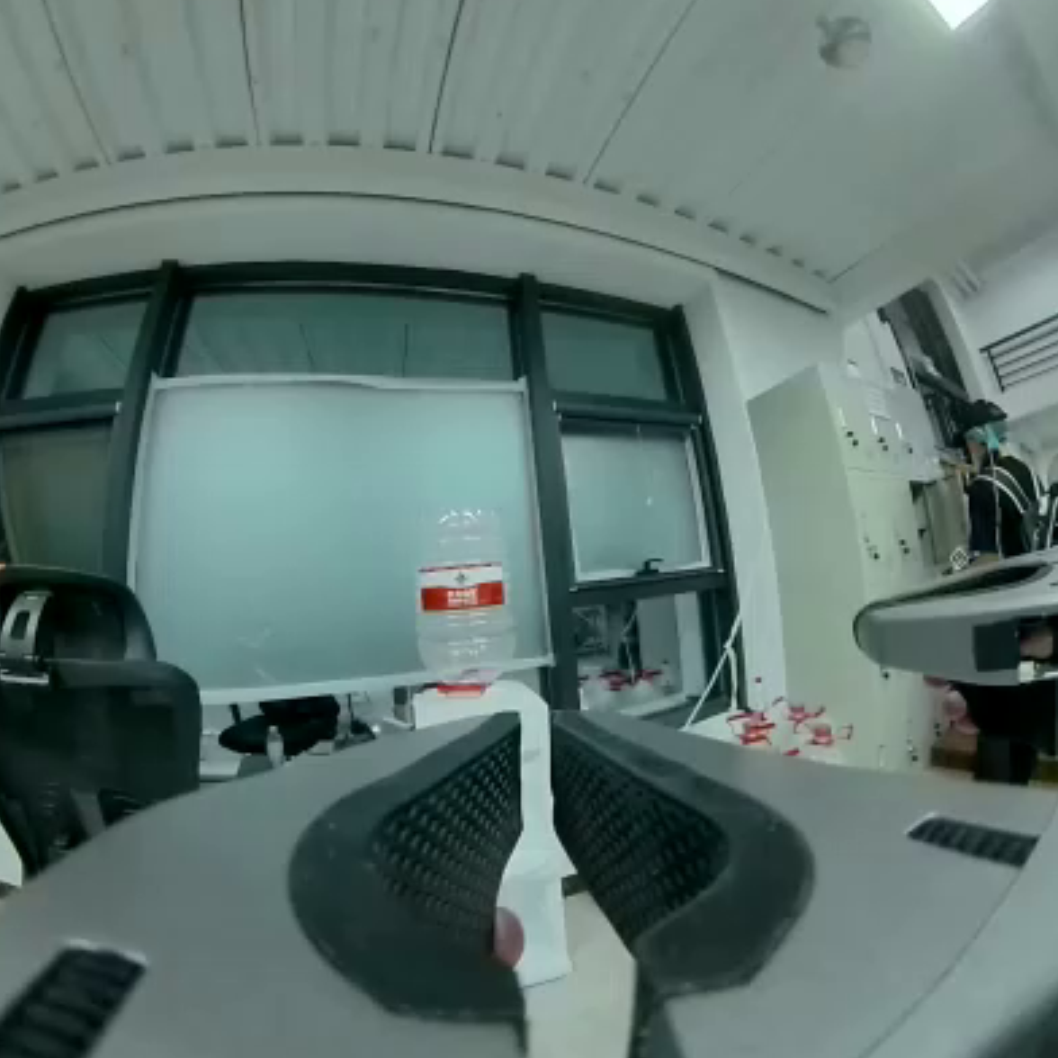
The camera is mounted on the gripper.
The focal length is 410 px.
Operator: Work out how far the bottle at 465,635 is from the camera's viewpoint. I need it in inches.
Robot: 34.7 inches
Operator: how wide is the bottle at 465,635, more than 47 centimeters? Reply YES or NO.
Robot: NO
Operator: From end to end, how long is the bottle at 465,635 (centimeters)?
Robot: 40.5 centimeters
